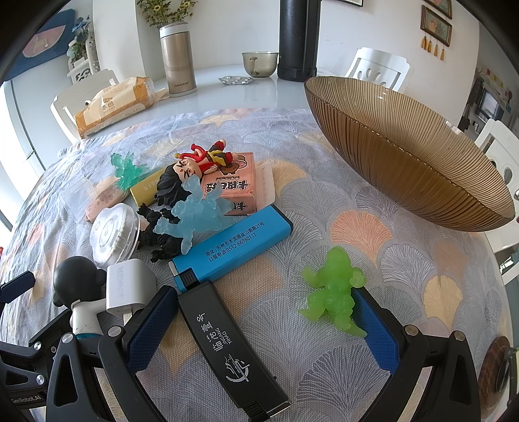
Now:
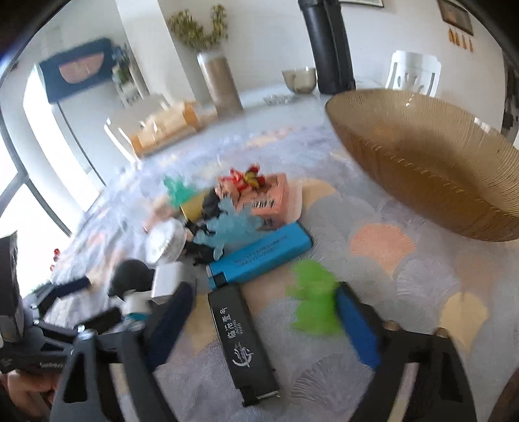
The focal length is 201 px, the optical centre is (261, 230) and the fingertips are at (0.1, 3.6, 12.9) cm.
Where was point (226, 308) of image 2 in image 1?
[203, 314]
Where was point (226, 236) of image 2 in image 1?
[194, 223]
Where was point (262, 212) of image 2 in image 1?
[232, 195]
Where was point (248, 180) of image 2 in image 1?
[213, 158]
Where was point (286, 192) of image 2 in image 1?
[256, 173]
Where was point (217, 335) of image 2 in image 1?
[196, 346]
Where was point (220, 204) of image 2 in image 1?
[185, 184]
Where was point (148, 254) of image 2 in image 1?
[95, 251]
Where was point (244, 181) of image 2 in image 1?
[208, 159]
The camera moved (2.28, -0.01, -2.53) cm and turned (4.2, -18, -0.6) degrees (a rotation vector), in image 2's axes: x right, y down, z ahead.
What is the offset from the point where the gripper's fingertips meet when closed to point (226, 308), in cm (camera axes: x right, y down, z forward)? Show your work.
Same point in image 1: (203, 314)
Lens distortion: small
With the camera's turn undone = (203, 314) rotated by (-4.2, 18, 0.6) degrees = (266, 328)
Disparity in x = 266 - 226 = 40 px
Pixels from centre = 266 - 261 = 5 px
Depth = (focal length × move right - pixels from centre × move ahead) / disparity = (201 × 2.28 - 5 × (-2.53)) / 40 = (458.28 - (-12.65)) / 40 = 470.93 / 40 = 11.8 cm
Right of the camera ≈ -2.2 cm
Down from the camera ≈ 4.9 cm
Offset = (right, down, depth) - fingertips = (-2.2, 4.9, 11.8) - (0.1, 3.6, 12.9) = (-2.3, 1.3, -1.1) cm
Would closing now pinch that exact spot? maybe
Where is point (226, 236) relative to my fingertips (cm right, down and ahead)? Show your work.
Same point in image 1: (194, 223)
Lens distortion: small
With the camera's turn undone = (194, 223) rotated by (-4.2, 18, 0.6) degrees = (259, 237)
Disparity in x = 259 - 226 = 33 px
Pixels from centre = 259 - 261 = -2 px
Depth = (focal length × move right - pixels from centre × move ahead) / disparity = (201 × 2.28 - (-2) × (-2.53)) / 33 = (458.28 - 5.06) / 33 = 453.22 / 33 = 13.7 cm
Right of the camera = (x - centre x) × depth / focal length = (226 - 261) × 13.7 / 201 = -2.4 cm
Down from the camera = (y - centre y) × depth / focal length = (236 - 230) × 13.7 / 201 = 0.4 cm
Offset = (right, down, depth) - fingertips = (-2.4, 0.4, 13.7) - (0.1, 3.6, 12.9) = (-2.5, -3.2, 0.8) cm
Would closing now pinch that exact spot? no
